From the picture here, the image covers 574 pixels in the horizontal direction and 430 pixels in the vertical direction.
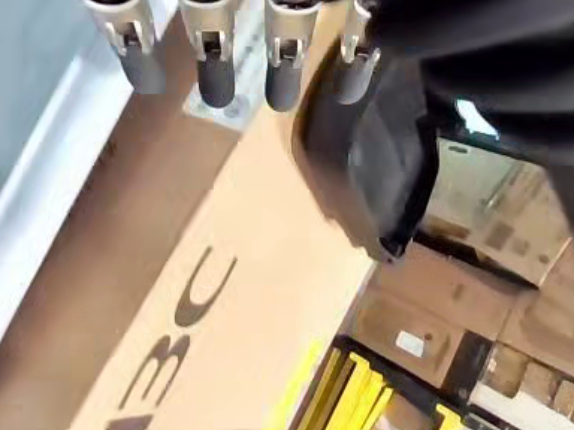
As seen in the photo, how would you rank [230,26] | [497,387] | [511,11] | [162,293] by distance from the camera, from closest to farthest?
[511,11]
[230,26]
[162,293]
[497,387]

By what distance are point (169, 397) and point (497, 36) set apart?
0.28 meters

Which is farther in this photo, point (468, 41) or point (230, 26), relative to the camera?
point (230, 26)

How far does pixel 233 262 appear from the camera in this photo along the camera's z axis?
28.7cm

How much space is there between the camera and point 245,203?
27.1 cm

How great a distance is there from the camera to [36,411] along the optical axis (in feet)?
0.79

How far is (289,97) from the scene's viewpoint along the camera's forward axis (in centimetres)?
14.7

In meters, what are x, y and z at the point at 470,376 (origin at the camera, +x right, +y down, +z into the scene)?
(0.642, 0.568, 1.690)

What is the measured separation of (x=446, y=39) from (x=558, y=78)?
0.02m

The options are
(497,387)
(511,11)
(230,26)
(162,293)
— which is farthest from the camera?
(497,387)

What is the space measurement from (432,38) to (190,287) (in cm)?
21.6

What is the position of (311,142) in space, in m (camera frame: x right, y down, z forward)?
(0.015, -0.046, 0.293)

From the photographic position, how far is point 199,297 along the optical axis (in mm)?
272

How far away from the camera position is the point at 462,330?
173.4 centimetres

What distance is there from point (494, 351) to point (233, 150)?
5.640ft

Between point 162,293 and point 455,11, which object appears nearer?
point 455,11

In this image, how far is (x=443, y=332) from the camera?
1.76 metres

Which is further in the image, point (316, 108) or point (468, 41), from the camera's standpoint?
point (316, 108)

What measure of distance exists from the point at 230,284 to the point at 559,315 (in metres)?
1.65

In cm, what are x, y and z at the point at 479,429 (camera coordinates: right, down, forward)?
(69.9, 78.1, 176.4)

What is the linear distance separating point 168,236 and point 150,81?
11.8 cm

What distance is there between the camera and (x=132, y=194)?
254mm

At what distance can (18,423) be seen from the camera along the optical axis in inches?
9.54
